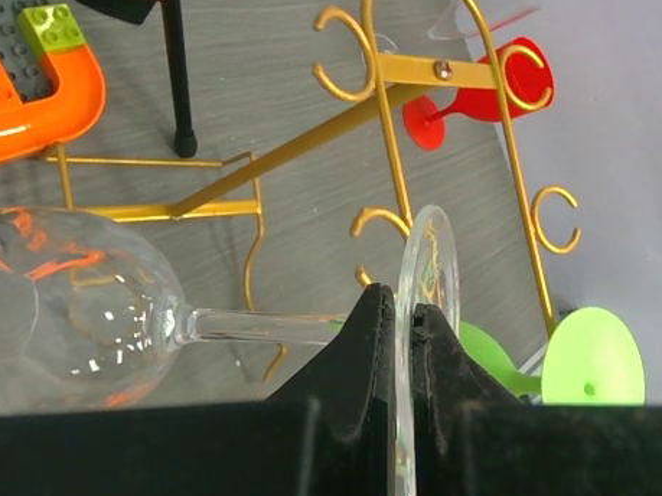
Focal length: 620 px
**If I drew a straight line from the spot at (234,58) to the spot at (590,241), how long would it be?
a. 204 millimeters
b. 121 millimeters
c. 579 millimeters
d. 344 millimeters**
c. 579 millimeters

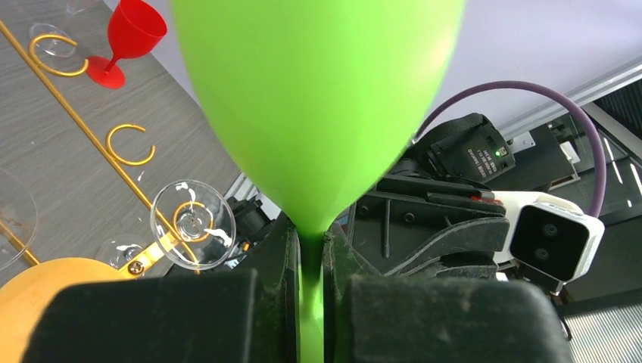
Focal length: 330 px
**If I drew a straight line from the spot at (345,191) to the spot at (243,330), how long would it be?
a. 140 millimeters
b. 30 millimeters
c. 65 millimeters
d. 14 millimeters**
c. 65 millimeters

